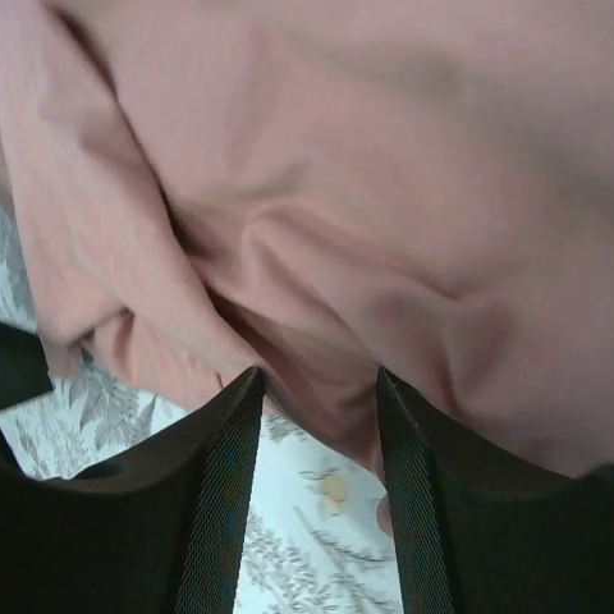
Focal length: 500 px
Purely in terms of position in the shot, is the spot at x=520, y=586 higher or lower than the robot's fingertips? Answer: lower
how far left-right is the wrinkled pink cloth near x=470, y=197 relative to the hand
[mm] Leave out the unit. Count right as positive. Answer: 37
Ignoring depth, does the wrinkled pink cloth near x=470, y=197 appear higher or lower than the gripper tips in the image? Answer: higher
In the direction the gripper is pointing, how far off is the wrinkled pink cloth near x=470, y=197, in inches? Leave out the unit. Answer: 0.8
